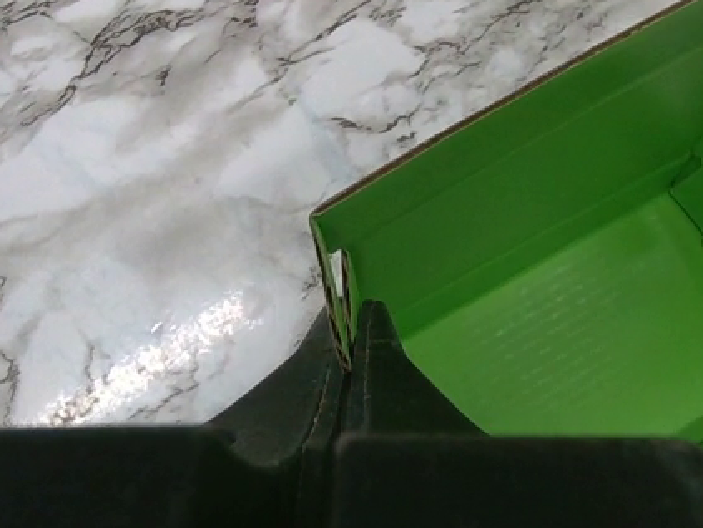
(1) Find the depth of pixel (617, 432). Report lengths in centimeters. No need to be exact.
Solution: 21cm or so.
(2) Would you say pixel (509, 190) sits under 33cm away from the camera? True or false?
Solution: true
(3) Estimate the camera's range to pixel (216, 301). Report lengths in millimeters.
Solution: Somewhere near 213mm.
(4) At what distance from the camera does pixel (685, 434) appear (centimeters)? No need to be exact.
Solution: Around 20cm.
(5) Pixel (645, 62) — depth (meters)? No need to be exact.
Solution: About 0.11m from the camera.
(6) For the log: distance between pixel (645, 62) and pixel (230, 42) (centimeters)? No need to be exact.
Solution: Somewhere around 15cm.
